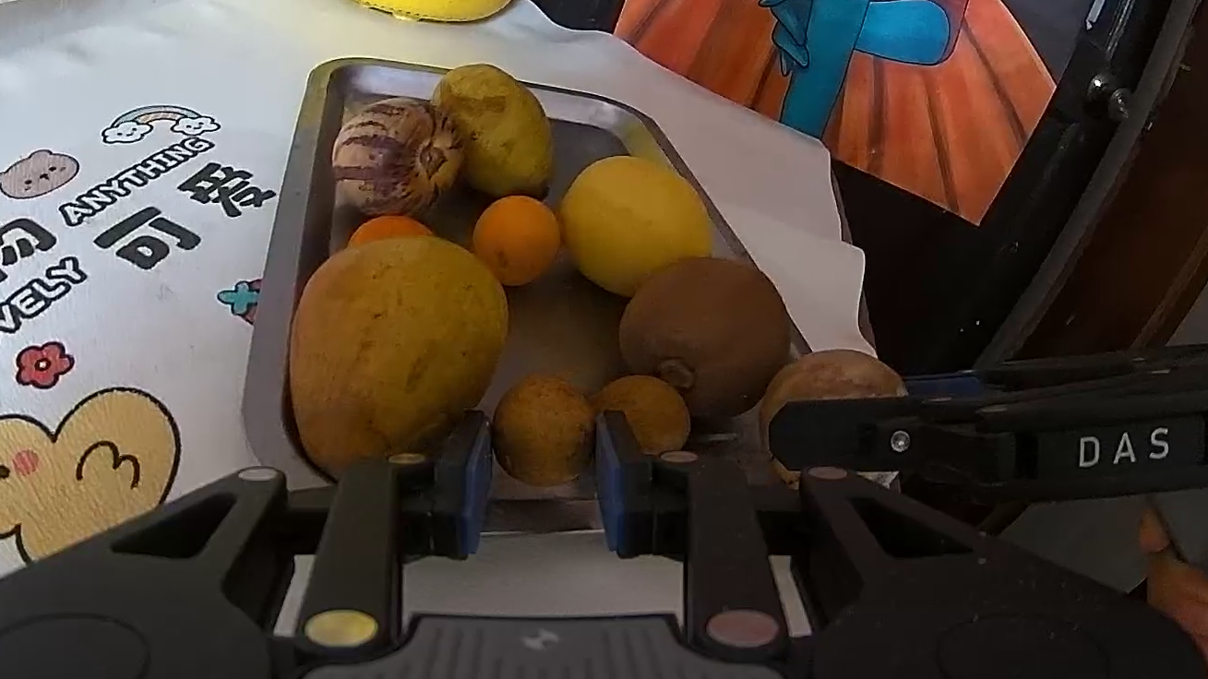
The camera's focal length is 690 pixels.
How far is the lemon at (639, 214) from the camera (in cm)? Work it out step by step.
Real size ~ 5.4 cm
Opposite edges: (569, 252), (692, 187)
Apparent size = sqrt((692 - 569)**2 + (252 - 187)**2) = 139 px
Distance = focal length * real size / apparent size = 690 * 5.4 / 139 = 26.8 cm
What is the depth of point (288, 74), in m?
0.36
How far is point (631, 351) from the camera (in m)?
0.21
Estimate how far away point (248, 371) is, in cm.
17.0
